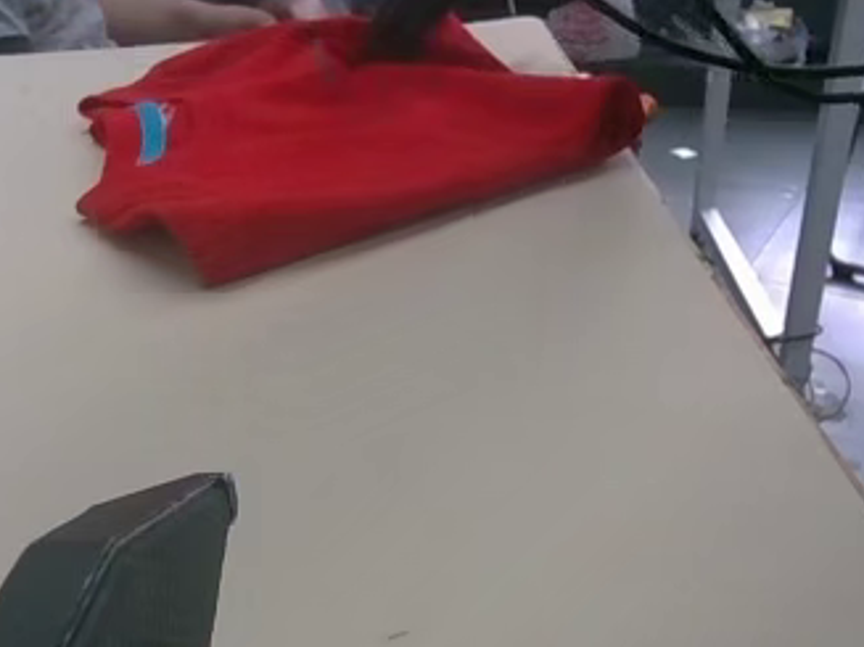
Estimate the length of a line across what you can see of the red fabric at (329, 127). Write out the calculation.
Real size: about 20.1 cm
Endpoints: (79, 206), (510, 71)
Apparent size = sqrt((510 - 79)^2 + (206 - 71)^2) = 452 px
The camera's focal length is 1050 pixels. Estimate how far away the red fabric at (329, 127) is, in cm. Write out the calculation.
Depth = focal length * real size / apparent size = 1050 * 20.1 / 452 = 46.7 cm
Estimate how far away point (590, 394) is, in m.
0.300
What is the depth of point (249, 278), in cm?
37.2
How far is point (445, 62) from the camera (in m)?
0.546
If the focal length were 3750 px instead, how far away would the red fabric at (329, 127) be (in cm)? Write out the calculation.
Depth = focal length * real size / apparent size = 3750 * 20.1 / 452 = 166.8 cm
